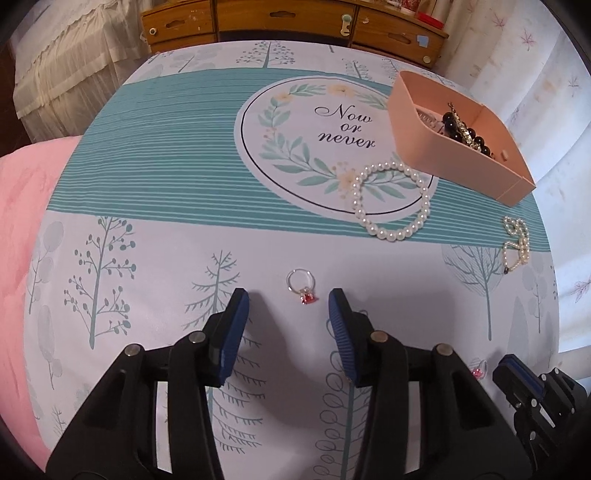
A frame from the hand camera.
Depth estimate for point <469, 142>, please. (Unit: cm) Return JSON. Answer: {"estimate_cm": 18.6}
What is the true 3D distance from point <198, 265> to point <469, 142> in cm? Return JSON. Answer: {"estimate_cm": 29.8}
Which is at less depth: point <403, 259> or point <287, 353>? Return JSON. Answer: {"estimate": "point <287, 353>"}
